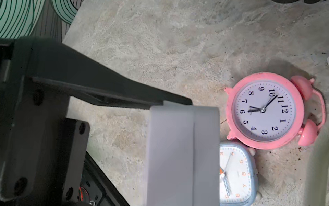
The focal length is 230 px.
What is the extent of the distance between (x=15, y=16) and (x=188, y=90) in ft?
1.584

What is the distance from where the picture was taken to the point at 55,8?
0.624 m

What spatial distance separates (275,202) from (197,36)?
29.0cm

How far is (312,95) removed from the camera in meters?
0.344

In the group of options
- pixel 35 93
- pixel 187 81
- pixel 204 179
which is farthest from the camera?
pixel 187 81

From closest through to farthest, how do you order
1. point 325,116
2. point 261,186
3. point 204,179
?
point 204,179 → point 325,116 → point 261,186

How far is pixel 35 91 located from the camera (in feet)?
0.367

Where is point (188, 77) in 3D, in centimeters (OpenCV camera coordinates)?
(4.6, -4.5, 43.9)

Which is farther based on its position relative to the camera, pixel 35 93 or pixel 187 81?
pixel 187 81

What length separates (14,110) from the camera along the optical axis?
0.101m

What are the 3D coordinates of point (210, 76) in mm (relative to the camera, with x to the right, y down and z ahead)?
(83, -45, 419)

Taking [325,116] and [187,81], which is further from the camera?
[187,81]

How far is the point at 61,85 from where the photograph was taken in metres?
0.107

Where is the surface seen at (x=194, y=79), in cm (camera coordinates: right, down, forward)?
(5.6, -4.0, 43.3)

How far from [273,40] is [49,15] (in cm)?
56.9

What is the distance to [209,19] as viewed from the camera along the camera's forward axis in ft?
1.424

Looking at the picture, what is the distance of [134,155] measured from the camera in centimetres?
47.3

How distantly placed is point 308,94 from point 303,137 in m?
0.059

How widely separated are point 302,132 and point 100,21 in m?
0.485

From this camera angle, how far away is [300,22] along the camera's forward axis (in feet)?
1.192

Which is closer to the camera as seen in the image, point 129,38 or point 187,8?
point 187,8

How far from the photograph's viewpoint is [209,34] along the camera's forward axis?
0.430 metres

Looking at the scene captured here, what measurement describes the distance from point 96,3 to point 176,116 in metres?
0.579
